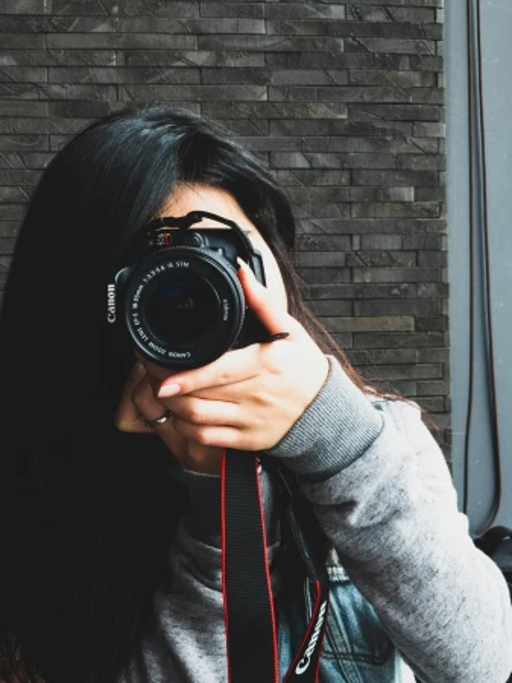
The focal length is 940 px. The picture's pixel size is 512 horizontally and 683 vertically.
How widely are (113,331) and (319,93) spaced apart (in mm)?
921

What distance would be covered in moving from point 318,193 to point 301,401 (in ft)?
2.95

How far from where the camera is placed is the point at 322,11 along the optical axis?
1420 millimetres

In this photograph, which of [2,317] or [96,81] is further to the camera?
[96,81]

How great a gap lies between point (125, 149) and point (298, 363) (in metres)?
0.20

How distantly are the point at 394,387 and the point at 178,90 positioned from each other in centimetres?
55

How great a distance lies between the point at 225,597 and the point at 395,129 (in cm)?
101

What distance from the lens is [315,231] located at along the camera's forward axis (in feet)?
4.70

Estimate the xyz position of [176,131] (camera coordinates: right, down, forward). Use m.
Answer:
(-0.06, -0.15, 0.68)

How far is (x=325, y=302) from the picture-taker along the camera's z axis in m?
1.44

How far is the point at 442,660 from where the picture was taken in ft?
1.98

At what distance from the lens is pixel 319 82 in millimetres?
1423

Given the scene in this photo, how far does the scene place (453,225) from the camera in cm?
155

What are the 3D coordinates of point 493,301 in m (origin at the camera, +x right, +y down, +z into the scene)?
(0.39, -0.07, 1.57)

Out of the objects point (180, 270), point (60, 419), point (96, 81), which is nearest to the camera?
point (180, 270)

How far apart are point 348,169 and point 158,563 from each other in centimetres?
88

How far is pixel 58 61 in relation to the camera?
4.51 feet

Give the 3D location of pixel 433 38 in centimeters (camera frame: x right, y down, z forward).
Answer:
(27, -46, 144)

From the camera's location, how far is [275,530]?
0.66 m

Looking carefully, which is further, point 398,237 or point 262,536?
point 398,237

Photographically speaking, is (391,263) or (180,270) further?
(391,263)

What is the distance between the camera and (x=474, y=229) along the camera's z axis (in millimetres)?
1559

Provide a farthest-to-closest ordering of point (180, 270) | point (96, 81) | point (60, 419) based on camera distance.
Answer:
point (96, 81) > point (60, 419) > point (180, 270)
